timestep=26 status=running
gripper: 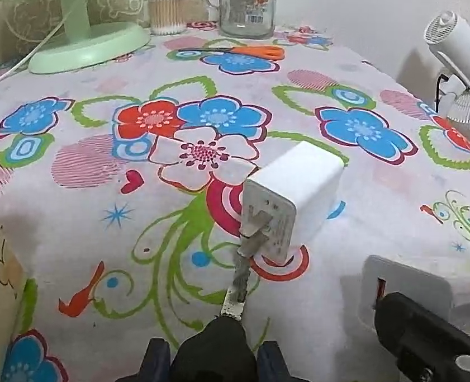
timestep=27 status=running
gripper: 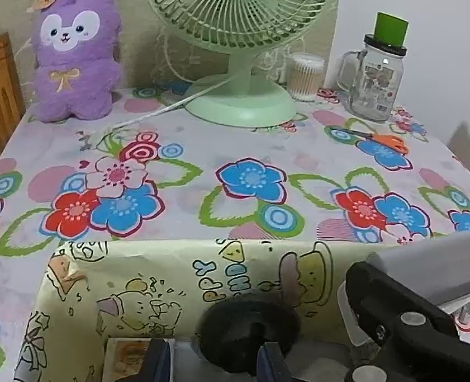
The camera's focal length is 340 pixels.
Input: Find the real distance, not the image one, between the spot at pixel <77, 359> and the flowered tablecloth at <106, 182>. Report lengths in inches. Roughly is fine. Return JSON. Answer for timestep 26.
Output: {"result_in": 4}
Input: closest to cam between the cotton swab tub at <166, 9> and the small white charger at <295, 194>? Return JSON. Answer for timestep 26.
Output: {"result": "small white charger"}
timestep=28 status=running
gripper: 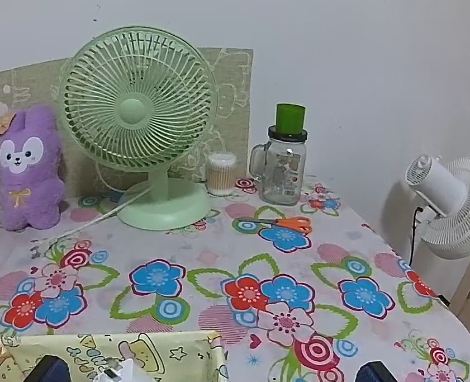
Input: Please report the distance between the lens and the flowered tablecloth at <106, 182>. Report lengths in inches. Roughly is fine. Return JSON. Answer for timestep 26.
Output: {"result_in": 8}
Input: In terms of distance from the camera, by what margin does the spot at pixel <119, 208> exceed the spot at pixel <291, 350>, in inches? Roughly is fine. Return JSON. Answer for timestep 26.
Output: {"result_in": 2}
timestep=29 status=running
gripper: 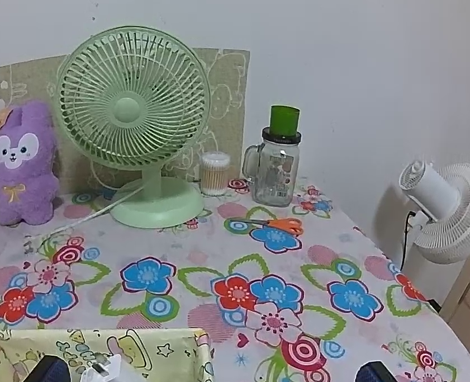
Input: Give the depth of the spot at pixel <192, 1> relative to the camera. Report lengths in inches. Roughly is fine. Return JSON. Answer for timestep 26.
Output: {"result_in": 20}
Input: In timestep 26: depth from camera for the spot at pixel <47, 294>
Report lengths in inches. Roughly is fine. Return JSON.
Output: {"result_in": 5}
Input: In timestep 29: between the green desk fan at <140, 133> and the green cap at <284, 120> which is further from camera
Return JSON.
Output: {"result": "green cap"}
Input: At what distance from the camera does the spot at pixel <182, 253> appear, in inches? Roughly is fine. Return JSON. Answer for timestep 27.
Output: {"result_in": 6}
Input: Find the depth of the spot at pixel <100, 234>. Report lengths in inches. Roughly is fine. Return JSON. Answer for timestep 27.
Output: {"result_in": 12}
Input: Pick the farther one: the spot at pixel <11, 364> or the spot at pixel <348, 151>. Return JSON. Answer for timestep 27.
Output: {"result": "spot at pixel <348, 151>"}
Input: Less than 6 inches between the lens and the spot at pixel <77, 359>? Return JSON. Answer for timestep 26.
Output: {"result": true}
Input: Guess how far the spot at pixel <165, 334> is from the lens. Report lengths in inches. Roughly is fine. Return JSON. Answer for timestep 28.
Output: {"result_in": 10}
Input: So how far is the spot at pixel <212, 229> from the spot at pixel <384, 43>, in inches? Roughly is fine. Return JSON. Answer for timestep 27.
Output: {"result_in": 16}
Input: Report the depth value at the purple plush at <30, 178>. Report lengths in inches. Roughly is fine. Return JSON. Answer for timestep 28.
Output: {"result_in": 20}
